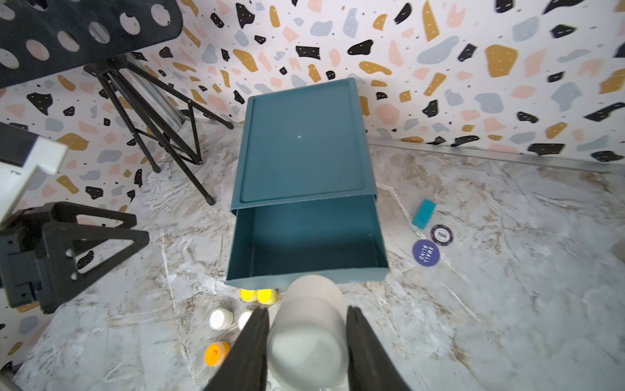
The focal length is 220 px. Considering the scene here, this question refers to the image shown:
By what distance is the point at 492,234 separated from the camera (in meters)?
0.418

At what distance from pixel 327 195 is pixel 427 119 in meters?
0.382

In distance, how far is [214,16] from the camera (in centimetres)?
45.7

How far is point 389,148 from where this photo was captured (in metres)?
0.550

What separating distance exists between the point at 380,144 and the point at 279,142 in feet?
1.111

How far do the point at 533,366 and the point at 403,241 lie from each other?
0.238 meters

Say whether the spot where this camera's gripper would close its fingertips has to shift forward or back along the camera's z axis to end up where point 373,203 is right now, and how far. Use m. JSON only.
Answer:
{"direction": "forward", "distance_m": 0.173}

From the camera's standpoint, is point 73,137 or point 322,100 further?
point 73,137

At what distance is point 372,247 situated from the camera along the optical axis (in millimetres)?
296

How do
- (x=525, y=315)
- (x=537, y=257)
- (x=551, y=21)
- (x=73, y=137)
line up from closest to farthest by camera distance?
(x=551, y=21)
(x=525, y=315)
(x=537, y=257)
(x=73, y=137)

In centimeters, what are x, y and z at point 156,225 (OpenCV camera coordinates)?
(-40.1, 7.8, 57.9)

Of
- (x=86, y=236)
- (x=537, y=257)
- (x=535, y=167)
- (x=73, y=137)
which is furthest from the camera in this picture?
(x=73, y=137)

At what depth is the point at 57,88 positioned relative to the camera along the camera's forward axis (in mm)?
511

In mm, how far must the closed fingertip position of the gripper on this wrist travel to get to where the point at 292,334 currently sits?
19

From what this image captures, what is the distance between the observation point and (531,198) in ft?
1.422

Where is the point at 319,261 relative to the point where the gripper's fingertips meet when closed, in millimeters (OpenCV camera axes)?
(15, 36, 205)

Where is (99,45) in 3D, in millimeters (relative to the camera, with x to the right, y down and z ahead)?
(-296, -197, 311)

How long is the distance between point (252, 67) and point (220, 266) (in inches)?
17.54

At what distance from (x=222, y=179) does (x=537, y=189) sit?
2.357 ft

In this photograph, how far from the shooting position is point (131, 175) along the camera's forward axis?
0.686m

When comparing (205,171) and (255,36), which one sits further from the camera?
(205,171)

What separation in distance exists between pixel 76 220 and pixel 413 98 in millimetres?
577

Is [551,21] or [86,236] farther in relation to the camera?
[551,21]

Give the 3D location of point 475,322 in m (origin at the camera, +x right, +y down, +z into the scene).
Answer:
(0.279, 0.199, 0.364)

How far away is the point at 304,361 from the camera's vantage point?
3.03 inches

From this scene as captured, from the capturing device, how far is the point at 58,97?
0.513 m

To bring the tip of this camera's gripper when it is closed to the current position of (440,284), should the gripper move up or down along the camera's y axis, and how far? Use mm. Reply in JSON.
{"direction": "down", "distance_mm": 103}
